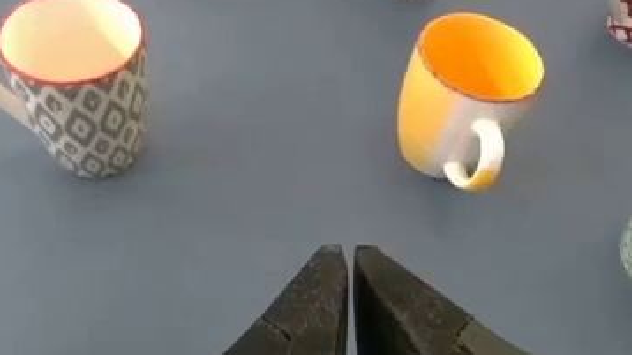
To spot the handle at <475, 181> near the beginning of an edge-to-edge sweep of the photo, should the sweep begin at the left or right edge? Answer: Right
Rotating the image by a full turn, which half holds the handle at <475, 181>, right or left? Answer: Right
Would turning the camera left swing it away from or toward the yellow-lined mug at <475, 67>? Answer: Away from
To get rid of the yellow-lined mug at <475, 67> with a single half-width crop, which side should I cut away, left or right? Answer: Right
